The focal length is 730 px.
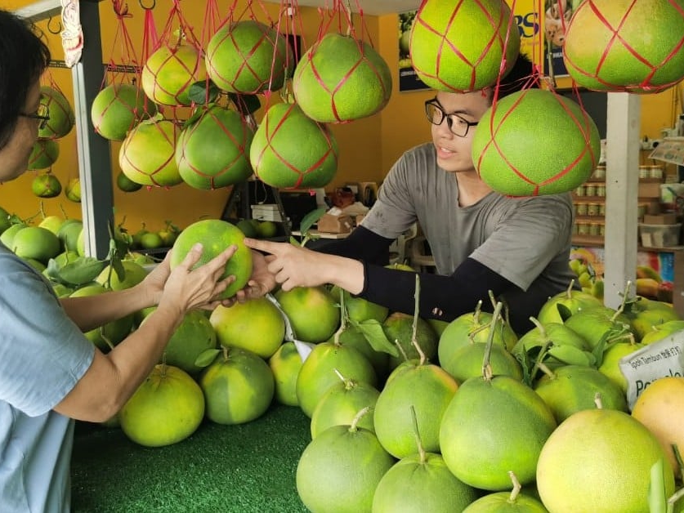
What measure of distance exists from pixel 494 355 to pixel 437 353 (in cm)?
47

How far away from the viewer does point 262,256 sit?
1600 millimetres

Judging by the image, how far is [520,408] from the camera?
0.84 metres

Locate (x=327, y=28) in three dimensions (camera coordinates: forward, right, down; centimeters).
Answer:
(162, -3, -50)

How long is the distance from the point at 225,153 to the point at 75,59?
2.61 ft

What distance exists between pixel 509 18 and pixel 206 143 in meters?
0.73

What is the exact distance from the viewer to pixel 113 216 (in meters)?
2.46

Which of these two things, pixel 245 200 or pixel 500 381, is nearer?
pixel 500 381

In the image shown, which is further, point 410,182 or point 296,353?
point 410,182

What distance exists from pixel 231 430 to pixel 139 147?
2.49 ft

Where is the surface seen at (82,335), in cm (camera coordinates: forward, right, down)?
(105, -36, 11)

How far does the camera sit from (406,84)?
918cm

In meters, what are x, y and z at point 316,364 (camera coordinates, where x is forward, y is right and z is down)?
(1.36, -0.05, 0.20)

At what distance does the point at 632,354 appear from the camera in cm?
102

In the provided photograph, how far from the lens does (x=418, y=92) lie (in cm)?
906

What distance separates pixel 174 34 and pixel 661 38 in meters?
2.01

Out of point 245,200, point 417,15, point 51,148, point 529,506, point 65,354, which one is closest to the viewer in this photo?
point 529,506

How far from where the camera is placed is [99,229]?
2.44 metres

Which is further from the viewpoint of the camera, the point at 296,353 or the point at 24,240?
the point at 24,240

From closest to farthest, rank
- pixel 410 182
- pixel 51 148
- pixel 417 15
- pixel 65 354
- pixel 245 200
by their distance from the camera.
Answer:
1. pixel 65 354
2. pixel 417 15
3. pixel 410 182
4. pixel 51 148
5. pixel 245 200

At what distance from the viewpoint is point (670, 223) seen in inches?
189

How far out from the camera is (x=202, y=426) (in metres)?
1.46

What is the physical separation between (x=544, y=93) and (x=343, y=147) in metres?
7.90
